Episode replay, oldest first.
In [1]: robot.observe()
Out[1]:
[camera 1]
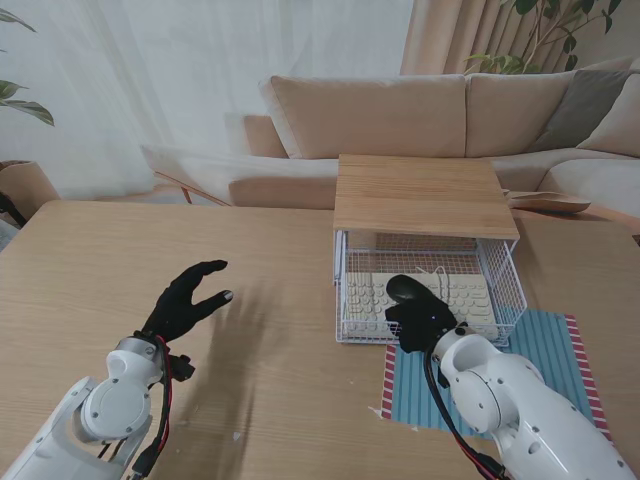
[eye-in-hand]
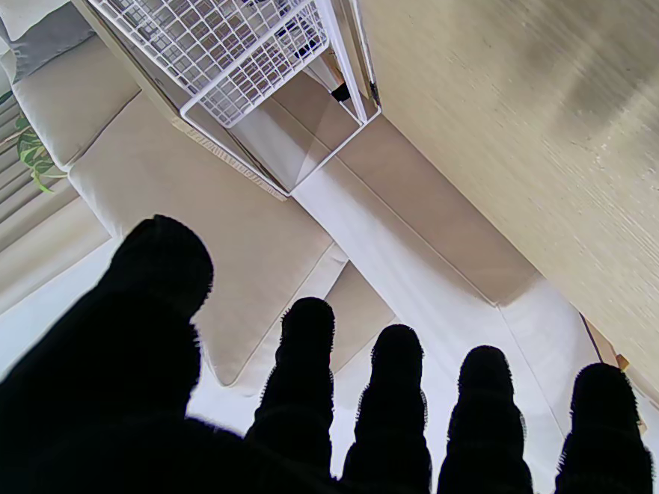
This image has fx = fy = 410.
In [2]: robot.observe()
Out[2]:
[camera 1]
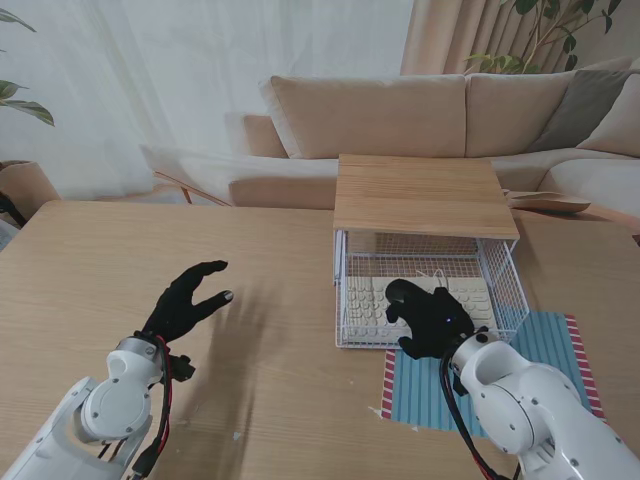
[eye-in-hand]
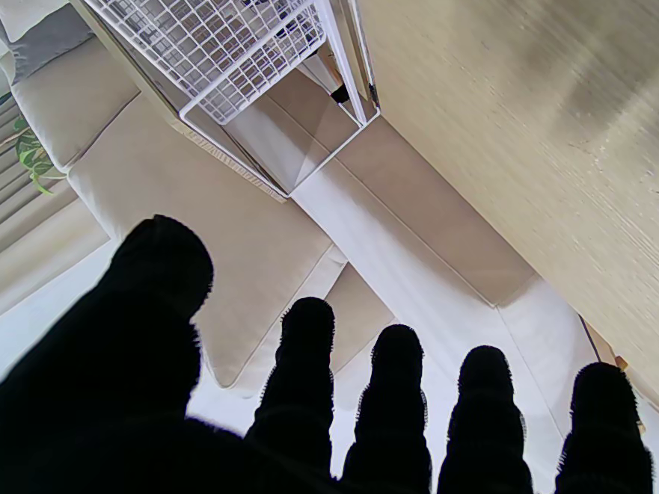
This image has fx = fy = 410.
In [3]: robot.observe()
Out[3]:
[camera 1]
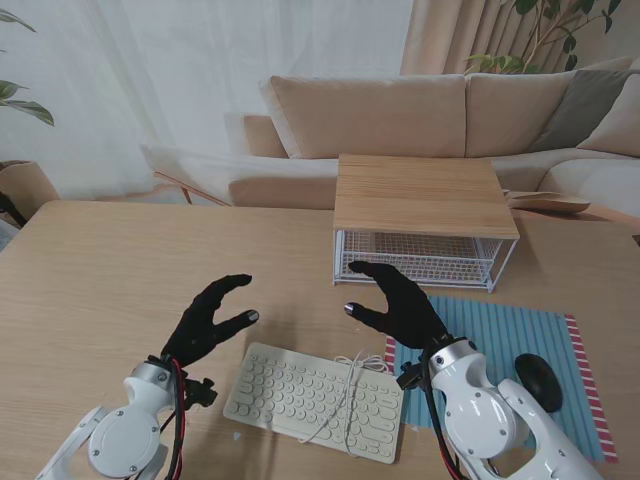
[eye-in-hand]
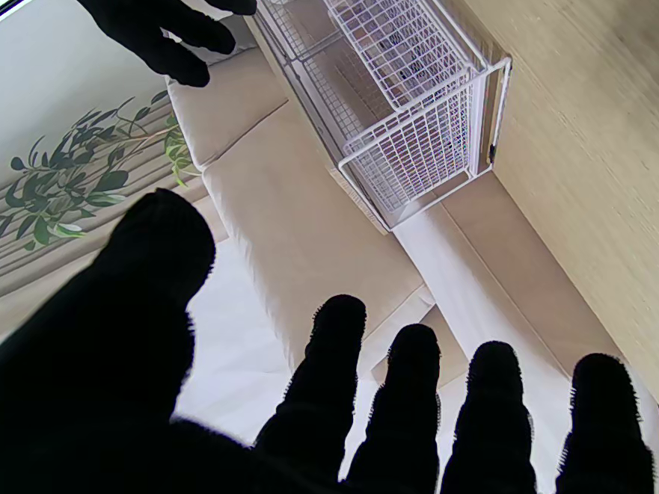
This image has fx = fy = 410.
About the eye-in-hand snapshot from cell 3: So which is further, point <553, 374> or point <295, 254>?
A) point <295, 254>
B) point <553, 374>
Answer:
A) point <295, 254>
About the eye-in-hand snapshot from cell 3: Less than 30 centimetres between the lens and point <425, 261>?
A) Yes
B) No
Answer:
B) No
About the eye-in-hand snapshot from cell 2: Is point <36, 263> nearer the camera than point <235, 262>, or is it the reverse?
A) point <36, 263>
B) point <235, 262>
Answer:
B) point <235, 262>
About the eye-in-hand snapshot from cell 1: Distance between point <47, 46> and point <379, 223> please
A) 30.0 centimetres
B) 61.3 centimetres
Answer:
B) 61.3 centimetres
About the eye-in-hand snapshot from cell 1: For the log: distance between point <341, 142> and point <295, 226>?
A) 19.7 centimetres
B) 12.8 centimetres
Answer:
B) 12.8 centimetres
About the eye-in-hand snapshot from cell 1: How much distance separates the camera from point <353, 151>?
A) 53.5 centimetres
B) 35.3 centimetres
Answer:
A) 53.5 centimetres
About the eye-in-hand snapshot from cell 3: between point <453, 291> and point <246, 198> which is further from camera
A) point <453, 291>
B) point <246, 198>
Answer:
B) point <246, 198>
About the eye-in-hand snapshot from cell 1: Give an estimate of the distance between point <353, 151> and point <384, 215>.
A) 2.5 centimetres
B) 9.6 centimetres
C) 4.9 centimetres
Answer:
B) 9.6 centimetres
